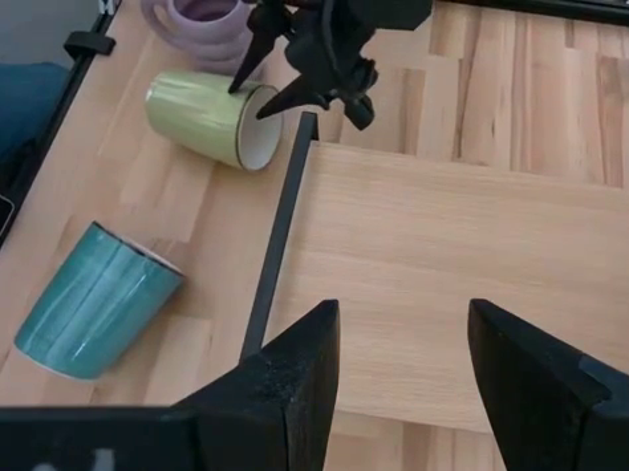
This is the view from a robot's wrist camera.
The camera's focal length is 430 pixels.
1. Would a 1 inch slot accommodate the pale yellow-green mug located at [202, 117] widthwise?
No
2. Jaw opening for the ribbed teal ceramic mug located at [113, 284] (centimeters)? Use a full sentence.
To fit around the ribbed teal ceramic mug located at [113, 284], the fingers should spread 8.3 centimeters.
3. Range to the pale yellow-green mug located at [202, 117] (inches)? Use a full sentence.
From the viewpoint of this photo, the pale yellow-green mug located at [202, 117] is 17.0 inches away.
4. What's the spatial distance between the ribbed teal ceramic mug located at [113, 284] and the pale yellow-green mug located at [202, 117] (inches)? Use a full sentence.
Measured point to point, the ribbed teal ceramic mug located at [113, 284] and the pale yellow-green mug located at [202, 117] are 7.2 inches apart.
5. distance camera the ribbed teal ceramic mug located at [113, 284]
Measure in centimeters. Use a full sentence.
The camera sees the ribbed teal ceramic mug located at [113, 284] at a depth of 35.7 centimeters.
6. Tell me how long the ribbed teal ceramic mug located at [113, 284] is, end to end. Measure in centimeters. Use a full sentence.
Lengthwise, the ribbed teal ceramic mug located at [113, 284] comes in at around 11.8 centimeters.
